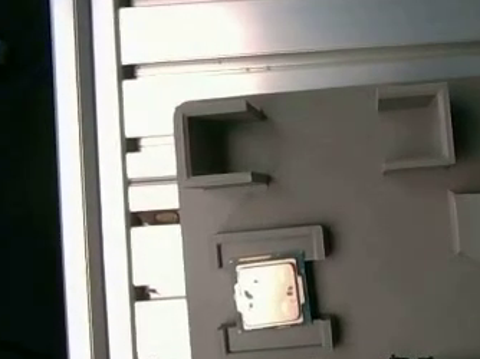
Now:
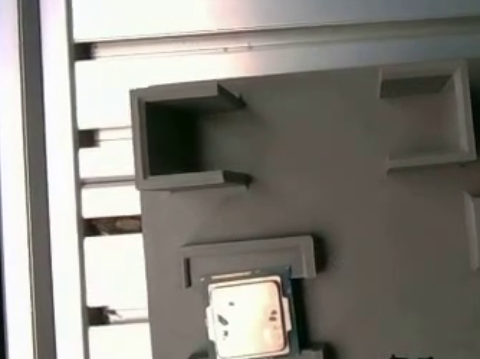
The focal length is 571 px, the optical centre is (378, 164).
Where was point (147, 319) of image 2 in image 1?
[184, 296]
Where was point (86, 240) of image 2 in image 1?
[133, 230]
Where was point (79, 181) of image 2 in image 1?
[127, 181]
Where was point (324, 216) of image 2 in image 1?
[332, 209]
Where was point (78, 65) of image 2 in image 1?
[125, 83]
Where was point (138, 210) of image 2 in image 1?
[176, 205]
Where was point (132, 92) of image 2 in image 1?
[177, 108]
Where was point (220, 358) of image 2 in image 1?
[246, 326]
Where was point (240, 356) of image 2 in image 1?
[263, 325]
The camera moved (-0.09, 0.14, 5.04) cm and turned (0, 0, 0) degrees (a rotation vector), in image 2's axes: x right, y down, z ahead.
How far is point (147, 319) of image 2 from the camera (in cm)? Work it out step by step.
Match in image 1: (184, 296)
Lens distortion: small
With the camera's turn undone = (184, 296) rotated by (0, 0, 0) degrees = (184, 296)
Shift in x = 184 − 147 = 37 px
Pixels from centre = 184 − 378 = -194 px
Depth = (focal length × move right − pixels from centre × move ahead) ÷ shift = (571 × (-0.09) − (-194) × 5.04) ÷ 37 = (-51.39 − (-977.76)) ÷ 37 = 926.37 ÷ 37 = 25.0 cm
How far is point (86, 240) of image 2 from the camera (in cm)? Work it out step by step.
Match in image 1: (133, 230)
Lens distortion: small
With the camera's turn undone = (133, 230) rotated by (0, 0, 0) degrees = (133, 230)
Shift in x = 133 − 86 = 47 px
Pixels from centre = 133 − 378 = -245 px
Depth = (focal length × move right − pixels from centre × move ahead) ÷ shift = (571 × (-0.09) − (-245) × 5.04) ÷ 47 = (-51.39 − (-1234.8)) ÷ 47 = 1183.41 ÷ 47 = 25.2 cm
